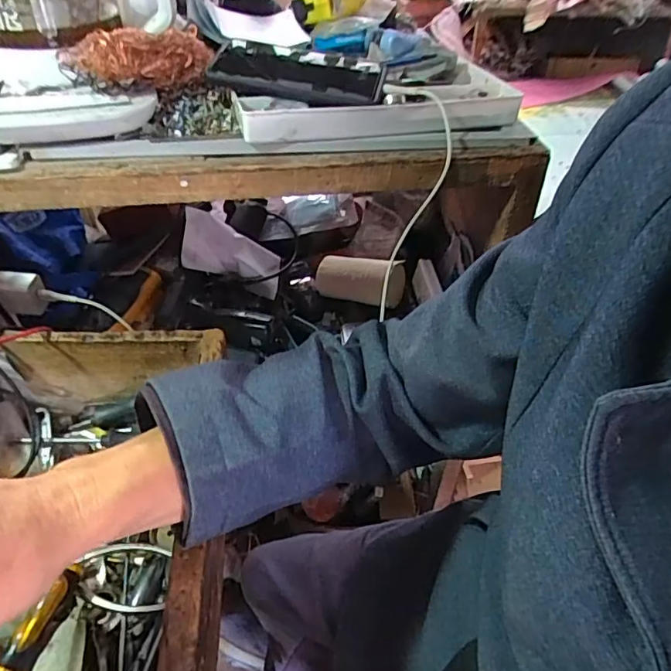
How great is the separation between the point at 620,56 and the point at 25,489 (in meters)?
2.531

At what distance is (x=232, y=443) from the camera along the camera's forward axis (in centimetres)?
31.7

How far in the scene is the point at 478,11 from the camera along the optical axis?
215.5 cm

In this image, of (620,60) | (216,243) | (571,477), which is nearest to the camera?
(571,477)

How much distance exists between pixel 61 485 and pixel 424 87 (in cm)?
44.9

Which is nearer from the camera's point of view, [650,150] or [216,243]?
[650,150]

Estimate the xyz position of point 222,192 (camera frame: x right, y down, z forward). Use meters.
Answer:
(-0.102, -0.129, 0.488)

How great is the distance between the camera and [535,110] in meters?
1.916

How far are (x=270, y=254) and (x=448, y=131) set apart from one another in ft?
1.397

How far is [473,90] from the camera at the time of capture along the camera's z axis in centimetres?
53.5

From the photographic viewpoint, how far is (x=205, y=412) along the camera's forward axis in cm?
31.9

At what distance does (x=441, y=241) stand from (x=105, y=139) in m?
0.520

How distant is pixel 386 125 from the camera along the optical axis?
49.0cm

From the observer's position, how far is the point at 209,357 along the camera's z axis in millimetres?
442

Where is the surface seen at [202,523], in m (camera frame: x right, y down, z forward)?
(-0.076, 0.108, 0.311)

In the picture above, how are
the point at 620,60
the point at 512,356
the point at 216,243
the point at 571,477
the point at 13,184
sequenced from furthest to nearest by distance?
1. the point at 620,60
2. the point at 216,243
3. the point at 13,184
4. the point at 512,356
5. the point at 571,477

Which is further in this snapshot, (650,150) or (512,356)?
(512,356)

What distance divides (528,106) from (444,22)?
26.39 inches

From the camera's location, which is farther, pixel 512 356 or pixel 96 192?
pixel 96 192

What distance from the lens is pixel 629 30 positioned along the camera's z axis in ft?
6.783

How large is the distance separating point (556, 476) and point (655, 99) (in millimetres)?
179

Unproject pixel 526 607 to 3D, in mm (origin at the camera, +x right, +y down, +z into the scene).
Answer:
(96, 137, 273)

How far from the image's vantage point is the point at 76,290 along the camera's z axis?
31.78 inches
